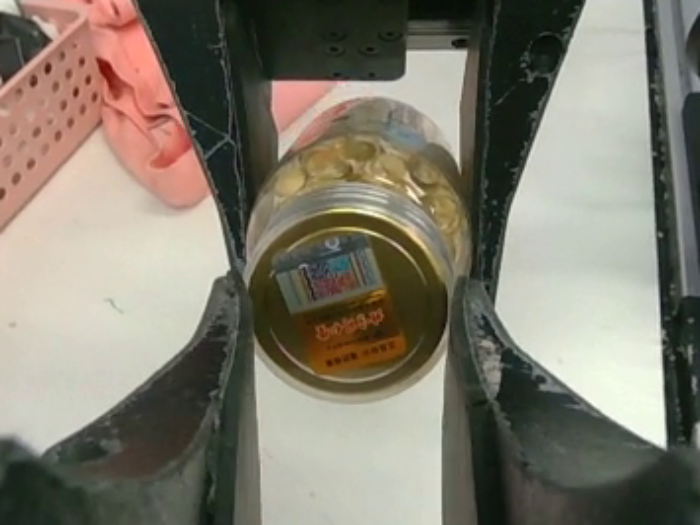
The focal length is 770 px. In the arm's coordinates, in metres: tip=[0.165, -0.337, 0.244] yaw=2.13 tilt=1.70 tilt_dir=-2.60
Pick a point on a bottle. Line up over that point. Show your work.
Bottle: at (357, 233)
Spot straight below the gripper: (360, 293)
Error right in the image ≈ 0.002 m
Error up in the image ≈ -0.002 m
Image right, in the arm's axes = (cos(yaw), sin(yaw)) = (cos(2.13), sin(2.13)) = (-0.531, 0.848)
Image up, in the arm's axes = (-sin(yaw), cos(yaw)) = (-0.848, -0.531)
Move = error right × image right + error up × image up = 0.002 × (-0.531, 0.848) + (-0.002) × (-0.848, -0.531) = (0.001, 0.003) m
New position = tip + move = (0.165, -0.337) + (0.001, 0.003) = (0.166, -0.334) m
Distance to move = √(0.001² + 0.003²) = 0.003 m
Lined up before the move (within 0.02 m)? 0.003 < 0.02, so yes
